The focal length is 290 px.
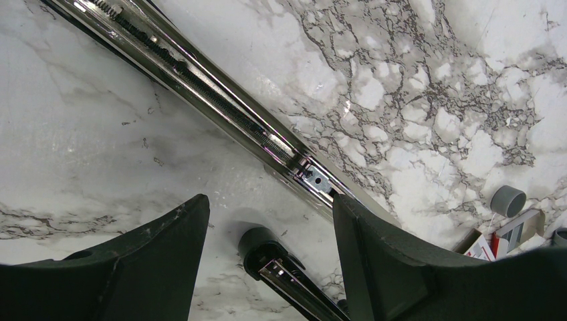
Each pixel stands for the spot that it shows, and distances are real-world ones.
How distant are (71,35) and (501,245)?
0.437 meters

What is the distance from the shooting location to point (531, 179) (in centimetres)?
33.2

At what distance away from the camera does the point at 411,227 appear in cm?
27.3

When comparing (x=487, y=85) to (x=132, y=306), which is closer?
(x=132, y=306)

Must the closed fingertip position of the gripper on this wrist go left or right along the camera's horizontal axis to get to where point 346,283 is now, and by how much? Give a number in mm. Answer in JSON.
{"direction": "right", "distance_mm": 33}

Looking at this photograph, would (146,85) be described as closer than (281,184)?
Yes

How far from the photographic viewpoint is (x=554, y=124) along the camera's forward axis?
311mm

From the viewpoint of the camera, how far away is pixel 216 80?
0.144 meters

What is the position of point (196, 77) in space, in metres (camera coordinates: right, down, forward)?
(-0.043, -0.042, 0.139)

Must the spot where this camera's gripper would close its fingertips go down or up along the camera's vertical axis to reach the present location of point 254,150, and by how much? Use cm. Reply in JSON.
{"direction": "up", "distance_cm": 2.6}

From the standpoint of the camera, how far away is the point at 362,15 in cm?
17.9

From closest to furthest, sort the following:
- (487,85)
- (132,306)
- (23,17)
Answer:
(132,306)
(23,17)
(487,85)

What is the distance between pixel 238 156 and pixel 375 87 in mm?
106

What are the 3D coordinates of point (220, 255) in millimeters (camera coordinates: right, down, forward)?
(-45, 63, 199)

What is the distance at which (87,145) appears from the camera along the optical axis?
0.474 feet

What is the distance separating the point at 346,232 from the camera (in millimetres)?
121

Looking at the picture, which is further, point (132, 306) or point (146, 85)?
point (146, 85)

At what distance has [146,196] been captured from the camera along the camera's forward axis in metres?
0.165

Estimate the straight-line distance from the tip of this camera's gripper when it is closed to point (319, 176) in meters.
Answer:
0.040

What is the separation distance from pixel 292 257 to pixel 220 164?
75 millimetres

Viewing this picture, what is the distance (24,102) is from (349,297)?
16.5cm

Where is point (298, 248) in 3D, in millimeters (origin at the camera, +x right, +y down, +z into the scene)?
(10, 66, 225)

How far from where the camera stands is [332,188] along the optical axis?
0.605 feet

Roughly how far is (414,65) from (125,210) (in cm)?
21.3

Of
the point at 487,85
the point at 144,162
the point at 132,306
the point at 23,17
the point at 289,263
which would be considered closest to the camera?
the point at 132,306

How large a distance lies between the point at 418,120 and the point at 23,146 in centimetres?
24.8

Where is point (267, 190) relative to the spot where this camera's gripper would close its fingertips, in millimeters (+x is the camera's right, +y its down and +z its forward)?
(-5, -1, 47)
